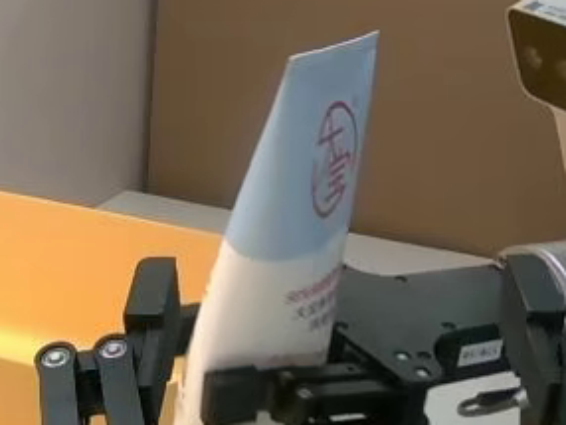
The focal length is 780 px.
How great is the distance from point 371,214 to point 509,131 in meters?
0.193

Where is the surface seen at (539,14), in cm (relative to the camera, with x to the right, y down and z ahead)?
(9.5, -7.3, 27.8)

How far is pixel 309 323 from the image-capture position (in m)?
0.263

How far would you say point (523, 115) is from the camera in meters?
0.836

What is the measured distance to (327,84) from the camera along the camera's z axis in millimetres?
228

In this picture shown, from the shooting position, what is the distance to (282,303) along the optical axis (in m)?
0.254

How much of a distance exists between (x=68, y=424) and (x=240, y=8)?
80.9cm

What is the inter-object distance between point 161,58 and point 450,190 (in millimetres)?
394

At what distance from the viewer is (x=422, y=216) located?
0.914 metres

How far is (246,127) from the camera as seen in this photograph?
37.87 inches

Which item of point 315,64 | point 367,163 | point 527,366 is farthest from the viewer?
point 367,163

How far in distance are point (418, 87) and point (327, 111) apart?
66.4 centimetres

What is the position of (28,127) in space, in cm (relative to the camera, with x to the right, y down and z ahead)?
(-25.2, -8.5, 77.9)

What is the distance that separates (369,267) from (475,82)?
0.236 m

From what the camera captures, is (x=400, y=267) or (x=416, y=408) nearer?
(x=416, y=408)

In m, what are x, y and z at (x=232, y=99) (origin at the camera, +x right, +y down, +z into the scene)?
(-0.062, -0.140, 0.957)

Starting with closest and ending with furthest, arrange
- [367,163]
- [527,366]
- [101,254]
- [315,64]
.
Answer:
[527,366]
[315,64]
[101,254]
[367,163]

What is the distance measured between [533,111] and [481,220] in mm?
139

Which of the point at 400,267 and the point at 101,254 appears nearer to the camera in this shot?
the point at 101,254

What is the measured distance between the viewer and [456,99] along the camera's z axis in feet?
2.817

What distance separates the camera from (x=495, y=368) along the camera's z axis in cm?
31.4

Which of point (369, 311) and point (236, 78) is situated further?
point (236, 78)

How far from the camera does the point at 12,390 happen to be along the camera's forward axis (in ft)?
1.315
